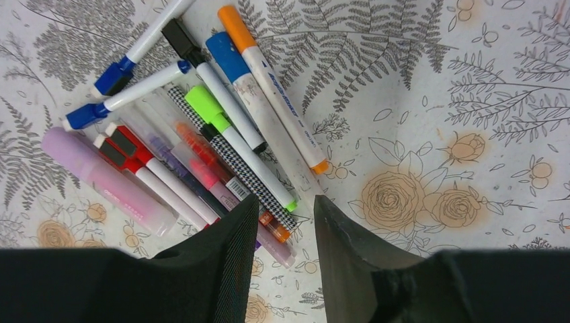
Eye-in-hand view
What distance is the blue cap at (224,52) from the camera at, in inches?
I'd estimate 7.2 inches.
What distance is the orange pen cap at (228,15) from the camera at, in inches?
I'd estimate 7.2 inches.
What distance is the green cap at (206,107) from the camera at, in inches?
I'd estimate 7.7 inches.
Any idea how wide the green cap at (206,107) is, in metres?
Probably around 0.015 metres.
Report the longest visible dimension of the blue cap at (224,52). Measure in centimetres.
Looks like 3.1 centimetres.
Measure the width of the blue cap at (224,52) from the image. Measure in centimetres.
That'd be about 1.5 centimetres.
